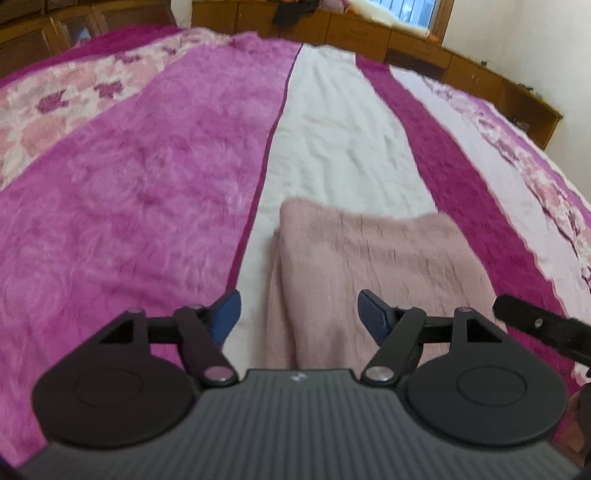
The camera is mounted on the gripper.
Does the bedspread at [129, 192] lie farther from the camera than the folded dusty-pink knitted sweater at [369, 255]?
Yes
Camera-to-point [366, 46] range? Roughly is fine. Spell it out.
One hundred ninety-six centimetres
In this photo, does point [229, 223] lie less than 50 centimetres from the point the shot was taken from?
Yes
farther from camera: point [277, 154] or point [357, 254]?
Point [277, 154]
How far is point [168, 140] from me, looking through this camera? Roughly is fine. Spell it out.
Thirty-nine centimetres
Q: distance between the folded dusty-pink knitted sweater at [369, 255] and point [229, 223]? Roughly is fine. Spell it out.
Sixteen centimetres
